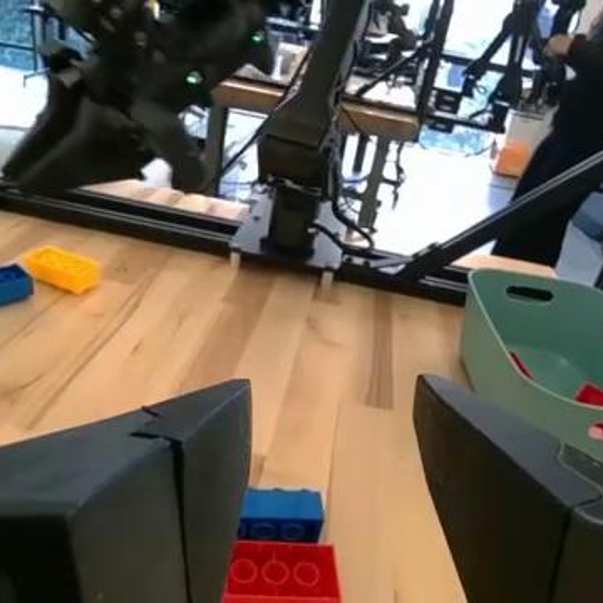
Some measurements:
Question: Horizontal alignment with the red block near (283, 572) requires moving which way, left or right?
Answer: Left

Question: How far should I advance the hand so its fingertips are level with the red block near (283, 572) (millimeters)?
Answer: 115 mm

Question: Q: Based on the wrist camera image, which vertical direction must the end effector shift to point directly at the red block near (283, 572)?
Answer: Down

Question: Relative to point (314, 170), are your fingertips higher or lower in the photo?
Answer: Lower

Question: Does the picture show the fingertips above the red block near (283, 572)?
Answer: Yes

